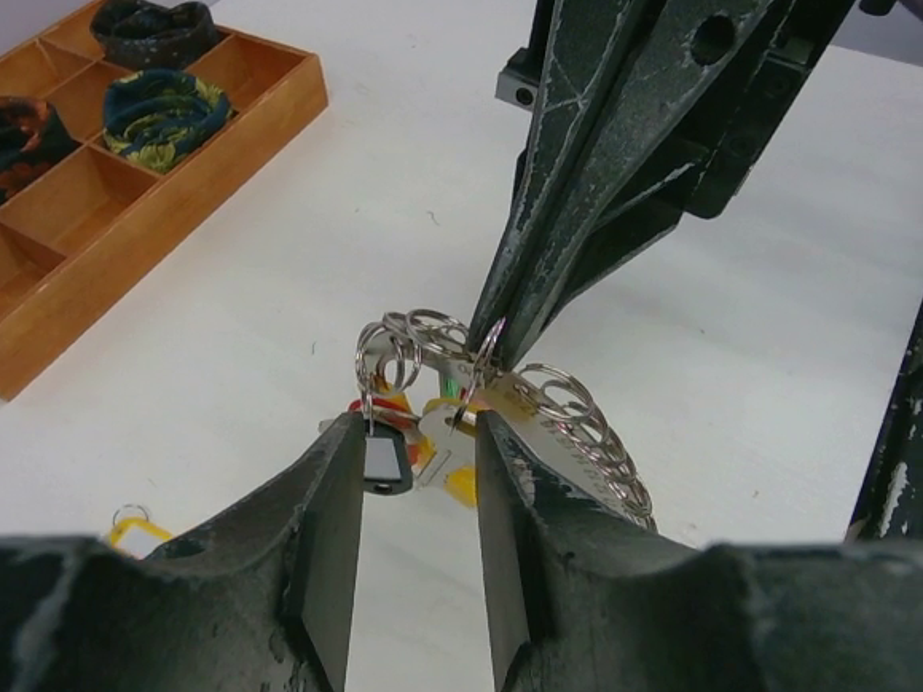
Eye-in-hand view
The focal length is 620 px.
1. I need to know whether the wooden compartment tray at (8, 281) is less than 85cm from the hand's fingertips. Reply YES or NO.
YES
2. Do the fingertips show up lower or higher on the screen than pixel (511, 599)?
higher
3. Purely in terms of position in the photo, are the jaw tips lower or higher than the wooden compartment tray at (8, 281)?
lower
